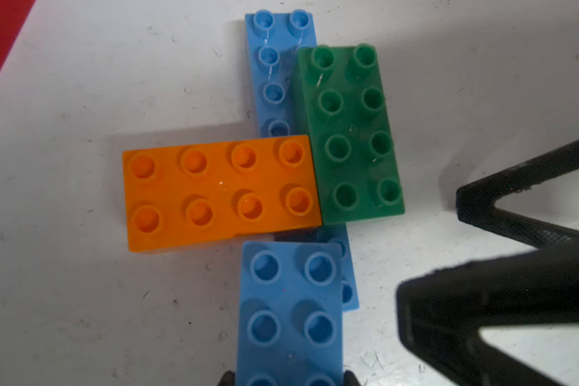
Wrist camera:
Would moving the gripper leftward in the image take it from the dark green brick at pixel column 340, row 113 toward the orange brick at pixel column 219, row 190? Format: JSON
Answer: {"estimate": "yes"}
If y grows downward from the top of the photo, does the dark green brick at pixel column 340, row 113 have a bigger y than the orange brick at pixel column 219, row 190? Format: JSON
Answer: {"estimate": "no"}
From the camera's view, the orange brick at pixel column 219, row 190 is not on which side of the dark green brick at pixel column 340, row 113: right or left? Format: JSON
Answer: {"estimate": "right"}
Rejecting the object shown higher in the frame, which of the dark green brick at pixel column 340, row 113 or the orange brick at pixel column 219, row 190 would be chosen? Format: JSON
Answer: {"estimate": "the orange brick"}
